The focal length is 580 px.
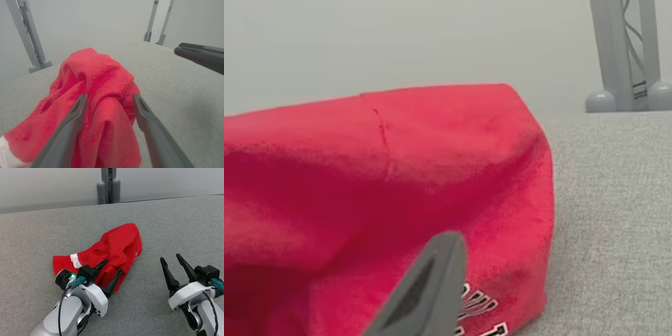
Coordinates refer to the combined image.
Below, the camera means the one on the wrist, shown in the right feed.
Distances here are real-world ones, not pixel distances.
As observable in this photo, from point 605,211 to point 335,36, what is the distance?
0.571 metres

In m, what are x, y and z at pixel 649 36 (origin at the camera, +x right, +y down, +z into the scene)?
(0.233, -0.153, 0.641)

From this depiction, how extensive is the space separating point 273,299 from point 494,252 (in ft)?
0.249

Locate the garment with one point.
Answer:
(293, 222)

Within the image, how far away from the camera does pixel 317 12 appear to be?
2.506 ft

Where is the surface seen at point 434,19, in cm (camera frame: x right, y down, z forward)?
(-1.4, -18.0, 71.4)

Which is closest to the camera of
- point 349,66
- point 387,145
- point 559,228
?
point 387,145

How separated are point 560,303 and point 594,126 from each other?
16.5 centimetres

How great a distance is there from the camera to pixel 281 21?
2.594 ft

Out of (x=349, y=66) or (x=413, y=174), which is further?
(x=349, y=66)

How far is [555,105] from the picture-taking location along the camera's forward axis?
0.726 meters

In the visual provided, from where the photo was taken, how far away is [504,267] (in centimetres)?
21.6

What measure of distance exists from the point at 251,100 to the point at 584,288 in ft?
2.394

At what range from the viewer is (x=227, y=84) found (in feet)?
2.894

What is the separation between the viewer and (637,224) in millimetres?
268

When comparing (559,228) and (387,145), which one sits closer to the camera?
(387,145)

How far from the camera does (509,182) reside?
0.775 ft

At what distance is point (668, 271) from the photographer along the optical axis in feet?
0.776
